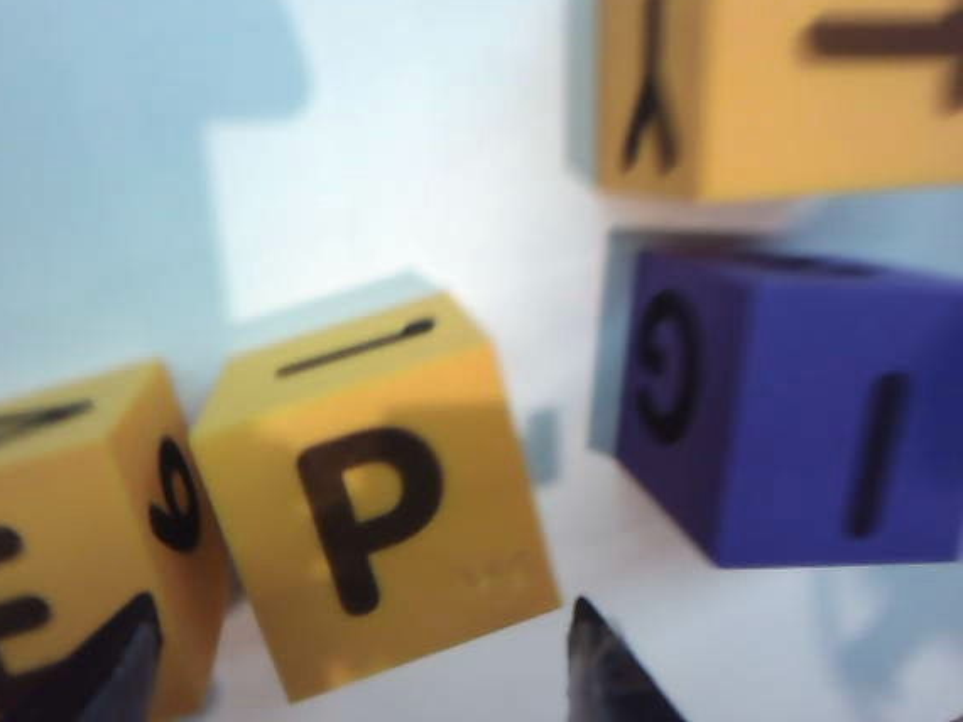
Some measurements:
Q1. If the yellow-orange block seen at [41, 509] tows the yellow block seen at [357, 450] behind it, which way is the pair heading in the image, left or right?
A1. left

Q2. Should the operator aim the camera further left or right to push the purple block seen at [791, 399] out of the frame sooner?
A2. left

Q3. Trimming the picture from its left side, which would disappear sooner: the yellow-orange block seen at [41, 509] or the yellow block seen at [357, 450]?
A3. the yellow-orange block

